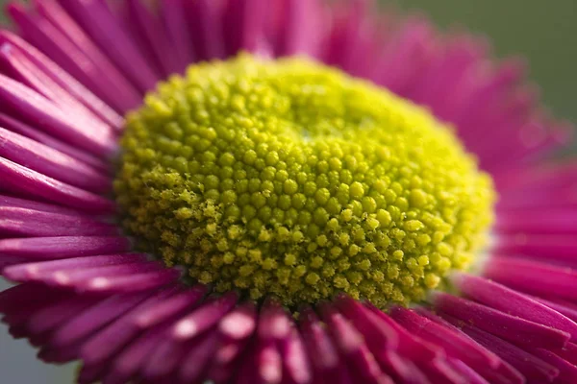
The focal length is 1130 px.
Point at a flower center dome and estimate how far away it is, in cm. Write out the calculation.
Location: (299, 184)
Edge pixels: (123, 150), (489, 219)
Span in the image = √((489 − 123)² + (219 − 150)²) = 372 px
Actual span ≈ 1.2 cm
Depth = focal length × actual span / span in the image = 1130 × 1.2 / 372 = 3.6 cm
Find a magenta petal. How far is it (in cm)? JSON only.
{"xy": [500, 323], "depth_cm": 3.5}
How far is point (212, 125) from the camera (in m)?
0.038
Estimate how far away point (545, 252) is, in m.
0.041
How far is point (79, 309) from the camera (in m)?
0.032
